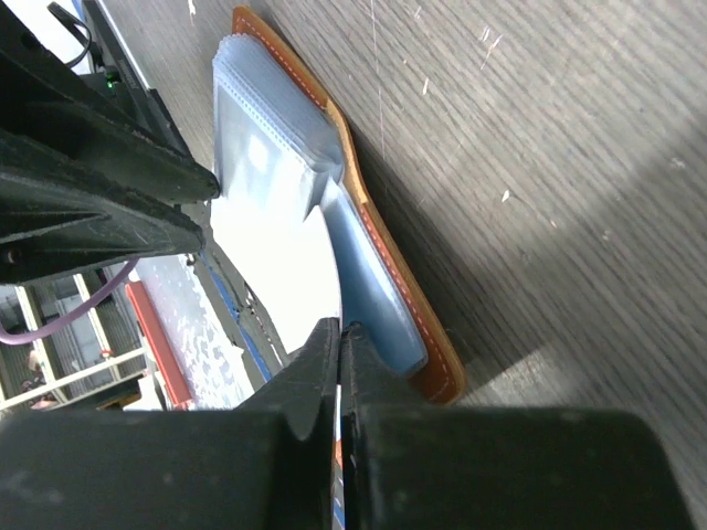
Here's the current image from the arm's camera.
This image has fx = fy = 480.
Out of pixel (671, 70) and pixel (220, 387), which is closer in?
pixel (671, 70)
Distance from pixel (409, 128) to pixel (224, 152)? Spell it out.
eight centimetres
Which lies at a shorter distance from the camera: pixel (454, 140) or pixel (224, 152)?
pixel (454, 140)
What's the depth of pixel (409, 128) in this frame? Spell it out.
thirteen centimetres
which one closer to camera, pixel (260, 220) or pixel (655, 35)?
pixel (655, 35)
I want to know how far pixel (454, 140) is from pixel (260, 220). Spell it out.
nine centimetres
